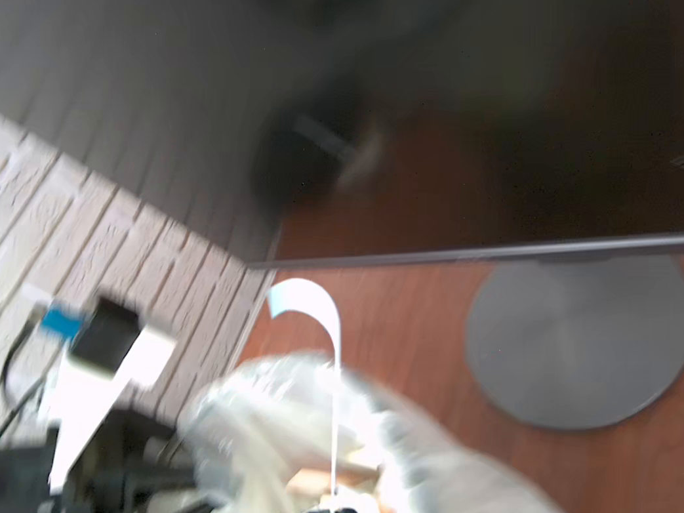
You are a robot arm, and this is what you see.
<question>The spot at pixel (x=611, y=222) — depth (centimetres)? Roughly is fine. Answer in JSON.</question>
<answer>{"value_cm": 24}</answer>
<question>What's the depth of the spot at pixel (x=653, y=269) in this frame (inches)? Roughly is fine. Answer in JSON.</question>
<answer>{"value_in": 15}</answer>
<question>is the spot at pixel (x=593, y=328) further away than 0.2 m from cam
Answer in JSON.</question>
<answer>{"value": true}</answer>
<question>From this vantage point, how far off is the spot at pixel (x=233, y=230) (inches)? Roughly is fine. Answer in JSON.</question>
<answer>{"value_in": 18}</answer>
